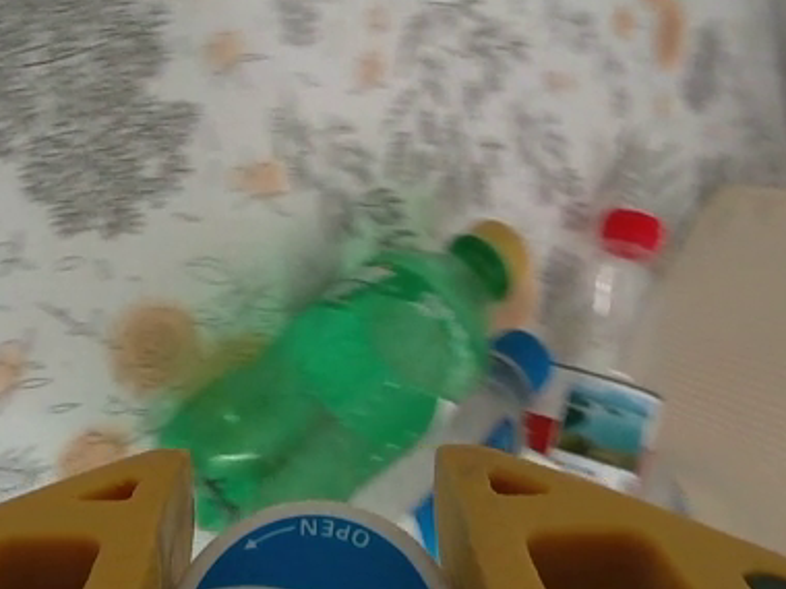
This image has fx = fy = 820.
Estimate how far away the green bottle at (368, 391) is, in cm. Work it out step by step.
Real size ≈ 5.7 cm
Edge pixels: (305, 308), (410, 446)
Apparent size = √((410 - 305)² + (446 - 308)²) = 173 px
Distance = focal length × real size / apparent size = 820 × 5.7 / 173 = 27.0 cm
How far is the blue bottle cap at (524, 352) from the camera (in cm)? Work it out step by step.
Real size ≈ 2.6 cm
Edge pixels: (504, 333), (549, 376)
Apparent size = √((549 - 504)² + (376 - 333)²) = 62 px
Distance = focal length × real size / apparent size = 820 × 2.6 / 62 = 34.4 cm
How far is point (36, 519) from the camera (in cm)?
7.4
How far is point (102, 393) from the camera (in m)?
0.254
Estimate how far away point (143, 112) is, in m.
0.248
